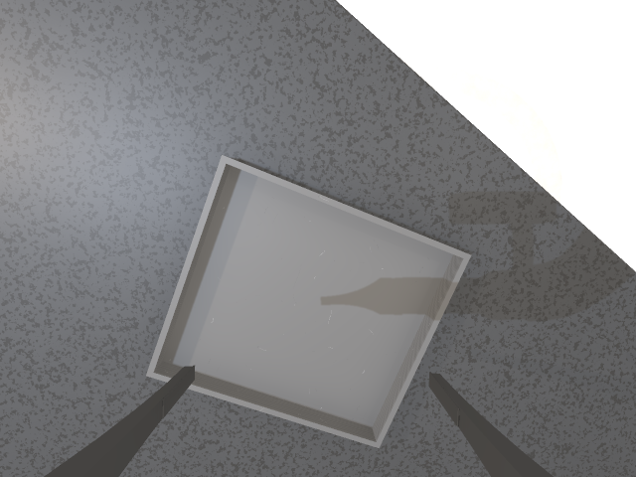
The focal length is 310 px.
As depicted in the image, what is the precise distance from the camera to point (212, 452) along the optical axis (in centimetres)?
29.1

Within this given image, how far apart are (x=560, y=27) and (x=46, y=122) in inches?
46.66

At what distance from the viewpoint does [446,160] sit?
0.846 ft

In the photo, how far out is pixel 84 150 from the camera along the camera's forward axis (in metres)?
0.241

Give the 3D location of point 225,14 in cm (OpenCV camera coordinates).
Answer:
(-6.9, -16.6, 23.1)

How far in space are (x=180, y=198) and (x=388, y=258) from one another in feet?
0.584

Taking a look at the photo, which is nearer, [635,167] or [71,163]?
[71,163]

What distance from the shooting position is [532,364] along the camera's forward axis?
294 mm

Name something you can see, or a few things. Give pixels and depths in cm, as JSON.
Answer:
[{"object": "tray", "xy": [304, 305], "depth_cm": 26.9}]

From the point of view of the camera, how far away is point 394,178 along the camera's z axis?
258mm

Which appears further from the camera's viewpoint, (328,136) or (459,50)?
(459,50)

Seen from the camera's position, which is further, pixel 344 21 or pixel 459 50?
pixel 459 50

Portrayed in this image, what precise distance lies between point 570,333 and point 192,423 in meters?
0.360

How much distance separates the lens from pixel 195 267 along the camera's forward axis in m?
0.258

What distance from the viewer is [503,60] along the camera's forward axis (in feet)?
2.848

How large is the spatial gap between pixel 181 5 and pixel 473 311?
1.120 feet

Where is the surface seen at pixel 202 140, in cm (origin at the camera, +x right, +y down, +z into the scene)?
(-9.1, -7.7, 24.5)

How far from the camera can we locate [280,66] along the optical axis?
0.239 meters
